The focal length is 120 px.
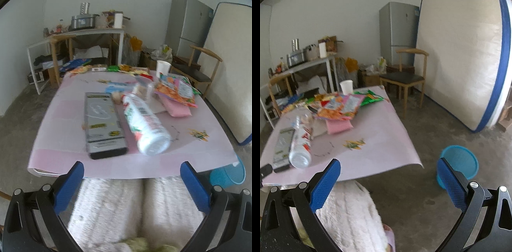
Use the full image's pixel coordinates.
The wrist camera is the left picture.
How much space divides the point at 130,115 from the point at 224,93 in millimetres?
1545

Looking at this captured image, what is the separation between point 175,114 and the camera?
0.320 m

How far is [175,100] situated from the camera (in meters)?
0.321

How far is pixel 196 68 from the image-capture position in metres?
1.272

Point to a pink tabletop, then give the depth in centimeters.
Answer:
[189, 147], 26.6 centimeters

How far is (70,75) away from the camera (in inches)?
20.87

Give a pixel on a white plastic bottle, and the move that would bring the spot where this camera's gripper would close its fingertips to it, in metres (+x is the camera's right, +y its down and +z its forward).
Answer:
[146, 124], offset (0.034, -0.042, 0.097)

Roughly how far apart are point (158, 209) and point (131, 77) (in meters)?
0.525

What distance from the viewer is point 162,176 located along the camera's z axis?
8.41 inches

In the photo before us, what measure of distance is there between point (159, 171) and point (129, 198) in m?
0.085

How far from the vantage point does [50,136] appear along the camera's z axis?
0.852ft

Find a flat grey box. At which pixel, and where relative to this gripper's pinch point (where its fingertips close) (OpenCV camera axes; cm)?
(102,122), offset (-5.8, -4.7, 13.9)

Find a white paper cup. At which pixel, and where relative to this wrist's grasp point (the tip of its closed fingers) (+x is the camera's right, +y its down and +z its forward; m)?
[163,68], offset (0.176, -0.329, 0.392)

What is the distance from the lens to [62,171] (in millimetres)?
202

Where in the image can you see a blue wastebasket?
[229, 173]

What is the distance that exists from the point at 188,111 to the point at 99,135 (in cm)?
28.0

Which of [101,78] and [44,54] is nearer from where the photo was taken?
[101,78]

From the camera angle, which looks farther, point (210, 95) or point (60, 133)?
point (210, 95)

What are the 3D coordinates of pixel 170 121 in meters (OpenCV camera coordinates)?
(0.130, -0.014, 0.330)

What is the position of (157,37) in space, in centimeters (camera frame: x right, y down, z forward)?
(61.0, -181.0, 184.1)

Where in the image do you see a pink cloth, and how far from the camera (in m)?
[179,111], 0.325 m

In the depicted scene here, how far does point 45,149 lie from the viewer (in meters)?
0.231

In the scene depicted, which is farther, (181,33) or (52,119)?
(181,33)
